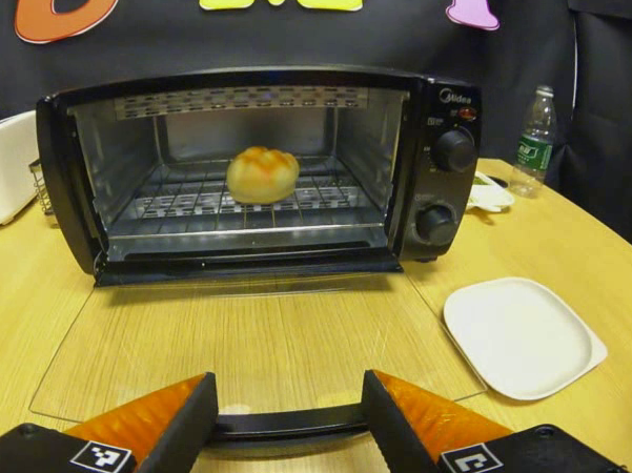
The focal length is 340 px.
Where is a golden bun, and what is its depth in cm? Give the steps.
Position in the image: (262, 173)
Opposite edges: (226, 175), (298, 175)
Size in pixels = 298 - 226 = 72 px
Physical size ≈ 6.5 cm
Distance = focal length · physical size / size in pixels = 340 · 6.5 / 72 = 30.7 cm
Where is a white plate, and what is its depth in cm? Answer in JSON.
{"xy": [522, 337], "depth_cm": 21.4}
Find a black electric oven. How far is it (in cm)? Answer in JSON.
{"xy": [450, 157], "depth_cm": 21.6}
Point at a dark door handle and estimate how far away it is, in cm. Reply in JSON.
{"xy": [287, 425], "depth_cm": 14.2}
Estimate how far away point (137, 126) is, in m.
0.32
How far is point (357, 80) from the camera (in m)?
0.19
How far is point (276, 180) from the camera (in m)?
0.29
